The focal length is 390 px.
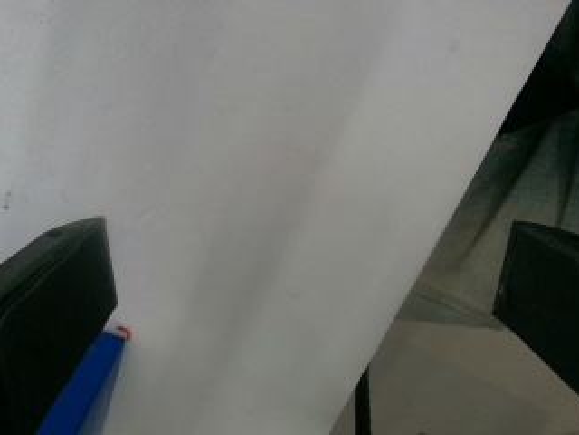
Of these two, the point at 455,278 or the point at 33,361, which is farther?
the point at 455,278

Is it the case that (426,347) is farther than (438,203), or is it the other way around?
(426,347)

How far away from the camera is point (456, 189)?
8.17 inches

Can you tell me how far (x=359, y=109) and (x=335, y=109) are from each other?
11mm

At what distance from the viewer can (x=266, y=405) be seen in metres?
0.248

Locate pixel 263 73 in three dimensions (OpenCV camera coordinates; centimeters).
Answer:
(-1.2, -6.7, 18.1)

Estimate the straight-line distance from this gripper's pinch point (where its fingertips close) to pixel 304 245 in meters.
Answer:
0.099

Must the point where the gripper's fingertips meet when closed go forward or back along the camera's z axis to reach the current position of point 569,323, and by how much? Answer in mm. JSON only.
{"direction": "back", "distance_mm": 38}

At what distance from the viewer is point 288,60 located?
18.0 cm

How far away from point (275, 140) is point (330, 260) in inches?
2.81

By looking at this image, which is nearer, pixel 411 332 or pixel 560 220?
pixel 560 220

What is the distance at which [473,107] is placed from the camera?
194 millimetres

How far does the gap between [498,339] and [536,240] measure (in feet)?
3.685

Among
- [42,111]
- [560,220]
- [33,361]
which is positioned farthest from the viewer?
[560,220]

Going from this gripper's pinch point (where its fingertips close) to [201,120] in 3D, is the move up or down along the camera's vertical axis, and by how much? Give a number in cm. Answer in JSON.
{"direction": "up", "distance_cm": 5.4}

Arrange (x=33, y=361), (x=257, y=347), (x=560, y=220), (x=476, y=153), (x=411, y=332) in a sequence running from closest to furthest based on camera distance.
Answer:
(x=33, y=361) < (x=476, y=153) < (x=257, y=347) < (x=560, y=220) < (x=411, y=332)

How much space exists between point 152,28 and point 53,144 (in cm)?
7.4

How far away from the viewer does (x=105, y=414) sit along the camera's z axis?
0.762 feet

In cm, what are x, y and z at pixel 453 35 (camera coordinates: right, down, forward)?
(7.4, -8.3, 18.2)

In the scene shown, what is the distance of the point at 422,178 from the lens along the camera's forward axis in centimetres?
20.4

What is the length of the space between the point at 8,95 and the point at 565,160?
0.428 m

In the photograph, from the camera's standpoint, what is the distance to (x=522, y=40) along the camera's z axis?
0.609 feet

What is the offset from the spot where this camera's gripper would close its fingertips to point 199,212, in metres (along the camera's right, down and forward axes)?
(-0.049, -0.010, 0.088)

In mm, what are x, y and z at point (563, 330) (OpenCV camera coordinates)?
(52, 22, 77)

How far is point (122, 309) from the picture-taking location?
8.57 inches

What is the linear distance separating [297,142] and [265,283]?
79 millimetres

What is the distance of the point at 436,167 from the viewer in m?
0.203
